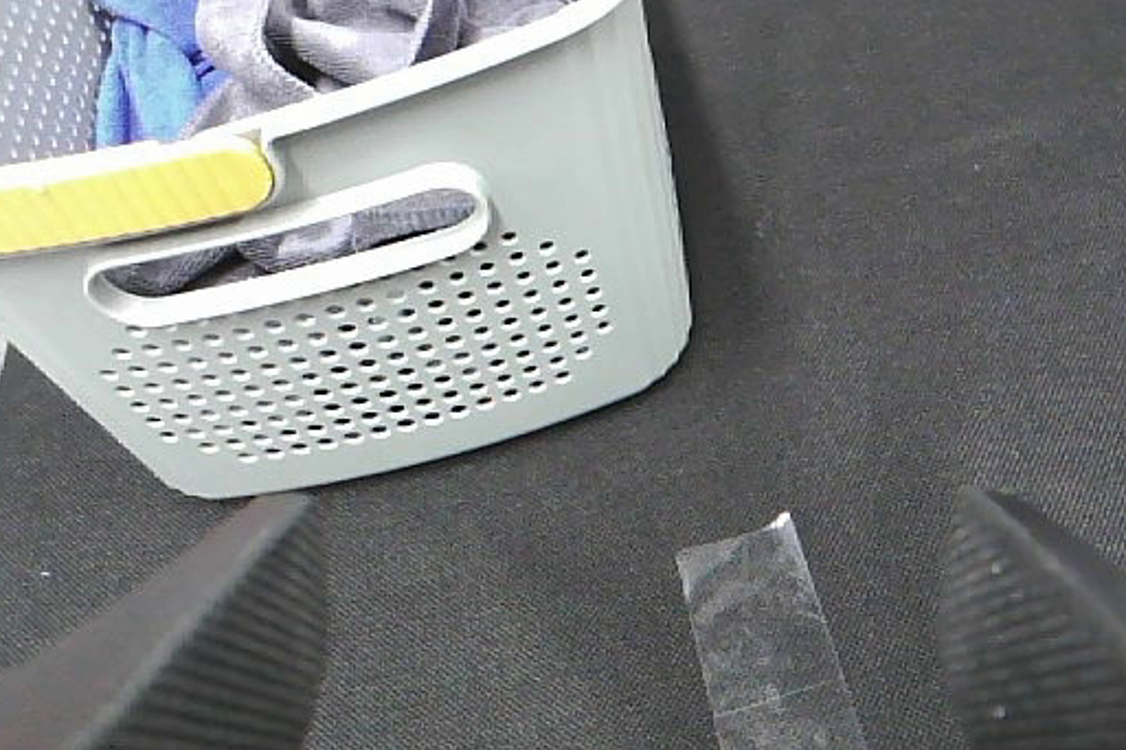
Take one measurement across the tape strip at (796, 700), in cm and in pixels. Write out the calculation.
Physical size: about 4.6 cm
Edges: (713, 727), (847, 684)
Size in the image = sqrt((847 - 713)^2 + (727 - 684)^2) = 141 px
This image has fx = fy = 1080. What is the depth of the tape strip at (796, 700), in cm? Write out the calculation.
Distance from the camera = focal length * physical size / size in the image = 1080 * 4.6 / 141 = 35.2 cm
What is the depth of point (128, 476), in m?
0.456
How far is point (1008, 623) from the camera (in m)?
0.104
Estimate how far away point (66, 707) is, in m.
0.076
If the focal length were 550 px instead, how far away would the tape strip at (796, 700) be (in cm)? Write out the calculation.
Distance from the camera = focal length * physical size / size in the image = 550 * 4.6 / 141 = 17.9 cm
